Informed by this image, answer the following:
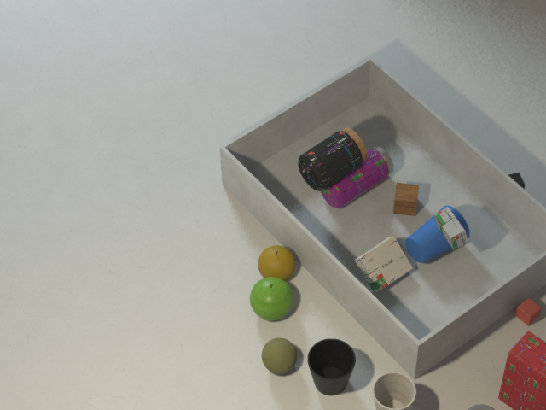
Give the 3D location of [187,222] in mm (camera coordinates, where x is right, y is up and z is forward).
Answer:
(-175, -36, 2809)

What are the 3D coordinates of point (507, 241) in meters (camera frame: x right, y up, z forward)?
(0.470, -0.073, 2.764)

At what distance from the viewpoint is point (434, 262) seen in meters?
2.735

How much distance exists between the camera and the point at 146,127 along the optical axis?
296.7 centimetres

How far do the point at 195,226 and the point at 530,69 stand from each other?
84.2cm

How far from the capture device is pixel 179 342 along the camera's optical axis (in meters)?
2.634

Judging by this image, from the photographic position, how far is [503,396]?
99.56 inches

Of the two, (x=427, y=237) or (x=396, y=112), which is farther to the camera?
(x=396, y=112)

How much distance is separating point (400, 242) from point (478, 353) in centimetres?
29.1

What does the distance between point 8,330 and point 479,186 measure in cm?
98.5

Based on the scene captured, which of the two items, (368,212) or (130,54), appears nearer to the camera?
(368,212)

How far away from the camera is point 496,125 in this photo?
2.956 m

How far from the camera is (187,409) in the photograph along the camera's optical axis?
2.545 metres

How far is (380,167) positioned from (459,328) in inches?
16.39

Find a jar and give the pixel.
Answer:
[360,178]

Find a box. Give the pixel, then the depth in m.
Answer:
(451, 228), 2.632 m

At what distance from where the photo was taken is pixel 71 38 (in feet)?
10.289

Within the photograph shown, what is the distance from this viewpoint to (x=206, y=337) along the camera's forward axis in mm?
2640

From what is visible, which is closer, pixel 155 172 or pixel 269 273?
pixel 269 273
